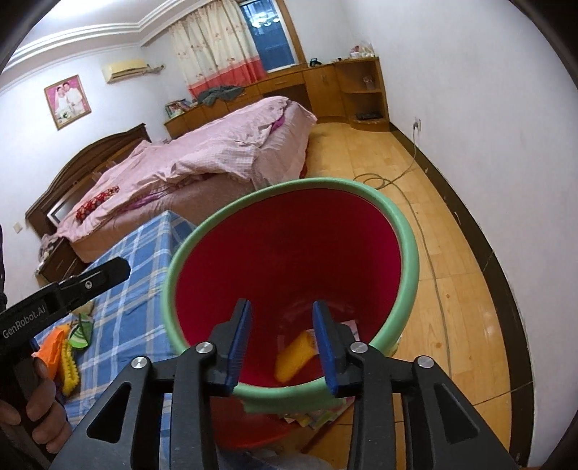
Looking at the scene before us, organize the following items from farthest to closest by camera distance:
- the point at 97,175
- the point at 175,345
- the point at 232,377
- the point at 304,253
the point at 97,175 → the point at 304,253 → the point at 175,345 → the point at 232,377

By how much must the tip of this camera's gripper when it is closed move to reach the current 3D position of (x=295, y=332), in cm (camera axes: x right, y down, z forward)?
(1.9, 11.1, 24.1)

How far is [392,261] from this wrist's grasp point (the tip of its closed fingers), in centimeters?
12.2

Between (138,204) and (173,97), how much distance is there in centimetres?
324.1

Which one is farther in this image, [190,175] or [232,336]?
[190,175]

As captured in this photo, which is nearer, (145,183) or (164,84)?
(145,183)

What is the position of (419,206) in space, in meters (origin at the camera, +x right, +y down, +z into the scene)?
(0.715, -0.217, 1.014)

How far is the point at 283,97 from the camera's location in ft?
5.543

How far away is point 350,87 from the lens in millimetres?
1912

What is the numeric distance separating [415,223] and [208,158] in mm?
947

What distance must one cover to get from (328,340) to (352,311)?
31.1cm

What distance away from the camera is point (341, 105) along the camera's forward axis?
2.229 meters

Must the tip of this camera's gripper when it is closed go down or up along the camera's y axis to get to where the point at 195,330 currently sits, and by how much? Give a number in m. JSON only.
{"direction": "down", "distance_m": 0.048}

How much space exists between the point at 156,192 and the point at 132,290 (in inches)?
30.84

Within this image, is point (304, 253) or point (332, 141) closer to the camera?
point (304, 253)

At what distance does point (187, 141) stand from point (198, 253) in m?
1.663

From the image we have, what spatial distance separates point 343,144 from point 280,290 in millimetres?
1907

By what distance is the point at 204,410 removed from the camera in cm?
4.9

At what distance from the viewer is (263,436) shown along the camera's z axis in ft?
0.686

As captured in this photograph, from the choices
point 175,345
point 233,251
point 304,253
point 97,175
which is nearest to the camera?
point 175,345

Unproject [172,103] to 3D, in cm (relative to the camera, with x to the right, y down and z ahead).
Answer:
(-187.1, -240.2, 282.3)

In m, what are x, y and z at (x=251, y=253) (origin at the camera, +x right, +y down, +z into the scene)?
(-0.046, 0.008, 0.320)

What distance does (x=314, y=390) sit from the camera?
121 mm

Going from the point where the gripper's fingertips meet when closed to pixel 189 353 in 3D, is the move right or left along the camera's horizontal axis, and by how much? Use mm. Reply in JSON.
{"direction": "left", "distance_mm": 36}

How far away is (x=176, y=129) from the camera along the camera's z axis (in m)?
2.936

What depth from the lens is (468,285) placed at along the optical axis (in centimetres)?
62.7

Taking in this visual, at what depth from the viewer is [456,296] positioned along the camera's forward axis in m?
0.622
